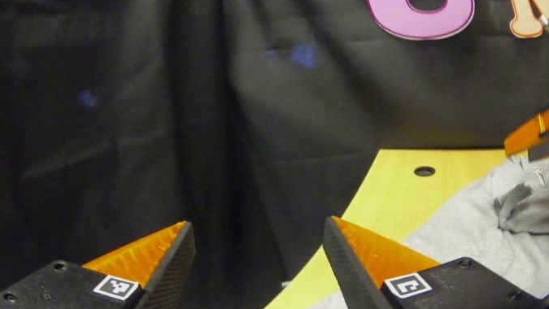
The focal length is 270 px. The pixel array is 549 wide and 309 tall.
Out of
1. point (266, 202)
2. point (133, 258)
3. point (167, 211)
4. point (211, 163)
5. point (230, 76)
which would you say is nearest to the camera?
point (133, 258)

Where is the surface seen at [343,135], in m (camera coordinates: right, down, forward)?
(0.198, -0.057, 0.724)

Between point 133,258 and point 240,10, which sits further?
point 240,10

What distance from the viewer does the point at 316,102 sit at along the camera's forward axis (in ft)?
2.293

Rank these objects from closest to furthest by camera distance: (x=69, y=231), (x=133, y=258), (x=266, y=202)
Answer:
(x=133, y=258)
(x=69, y=231)
(x=266, y=202)

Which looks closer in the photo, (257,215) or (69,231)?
(69,231)

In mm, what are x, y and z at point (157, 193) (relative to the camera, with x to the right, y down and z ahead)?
(-208, 86, 434)

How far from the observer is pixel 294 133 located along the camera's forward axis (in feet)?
2.429

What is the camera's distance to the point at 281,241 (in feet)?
3.141

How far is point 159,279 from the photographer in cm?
8.8

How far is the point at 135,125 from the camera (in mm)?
387

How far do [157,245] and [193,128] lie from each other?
41.9cm

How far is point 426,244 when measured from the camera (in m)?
0.337

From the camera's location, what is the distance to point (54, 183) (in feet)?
0.889

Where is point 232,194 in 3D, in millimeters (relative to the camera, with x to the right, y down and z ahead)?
(-109, 122, 672)

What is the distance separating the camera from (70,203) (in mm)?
295

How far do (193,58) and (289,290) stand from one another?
1.662ft

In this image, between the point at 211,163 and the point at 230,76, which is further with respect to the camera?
the point at 230,76

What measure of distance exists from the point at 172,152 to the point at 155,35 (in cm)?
24.6

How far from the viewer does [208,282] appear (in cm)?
56.5

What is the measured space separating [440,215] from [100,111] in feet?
1.950

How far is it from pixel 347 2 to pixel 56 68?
0.666 m

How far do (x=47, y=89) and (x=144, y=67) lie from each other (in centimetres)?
17.9
